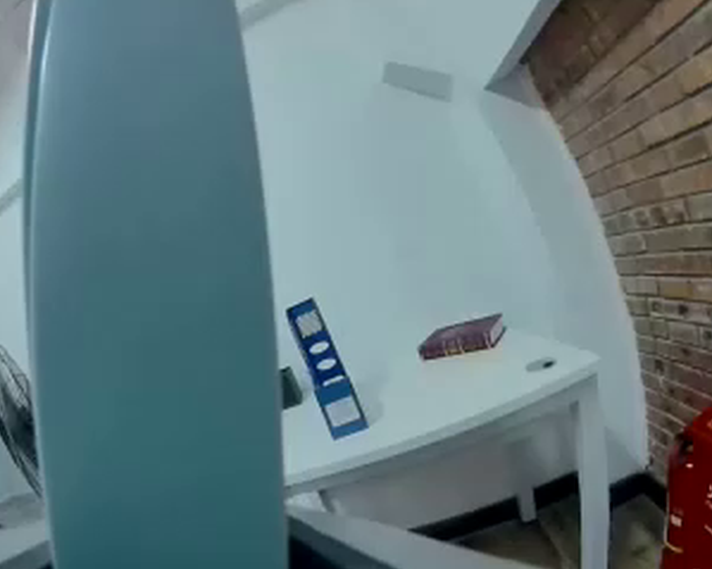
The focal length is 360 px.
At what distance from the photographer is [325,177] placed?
1.23 metres

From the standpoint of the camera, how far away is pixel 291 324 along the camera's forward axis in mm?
969

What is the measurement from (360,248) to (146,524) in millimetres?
1207

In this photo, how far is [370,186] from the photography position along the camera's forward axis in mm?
1242

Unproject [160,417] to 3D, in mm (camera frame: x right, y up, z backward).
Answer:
(-34, -25, -55)

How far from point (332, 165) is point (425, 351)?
0.66 meters

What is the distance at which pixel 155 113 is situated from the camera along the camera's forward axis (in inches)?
2.63

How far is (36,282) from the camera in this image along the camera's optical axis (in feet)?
0.15

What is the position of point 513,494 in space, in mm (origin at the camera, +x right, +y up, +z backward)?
(639, -741, -1297)

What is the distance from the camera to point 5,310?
117.1 centimetres

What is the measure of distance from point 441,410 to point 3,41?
242.5cm

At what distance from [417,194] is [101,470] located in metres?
1.27

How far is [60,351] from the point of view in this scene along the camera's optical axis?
0.05m

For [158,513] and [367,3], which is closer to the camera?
[158,513]

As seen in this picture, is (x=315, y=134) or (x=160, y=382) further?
(x=315, y=134)

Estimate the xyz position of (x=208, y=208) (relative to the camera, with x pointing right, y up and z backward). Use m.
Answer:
(-0.029, 0.016, -0.069)

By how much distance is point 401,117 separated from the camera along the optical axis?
1241 millimetres

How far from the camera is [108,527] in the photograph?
0.05 m

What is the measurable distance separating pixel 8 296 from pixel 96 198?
1929mm

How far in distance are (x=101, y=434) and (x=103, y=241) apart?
3.7cm

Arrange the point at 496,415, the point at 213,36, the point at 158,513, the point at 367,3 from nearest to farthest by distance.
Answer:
the point at 158,513 < the point at 213,36 < the point at 496,415 < the point at 367,3

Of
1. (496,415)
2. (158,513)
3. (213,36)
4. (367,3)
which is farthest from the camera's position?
(367,3)

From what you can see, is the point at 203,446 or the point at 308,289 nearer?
the point at 203,446
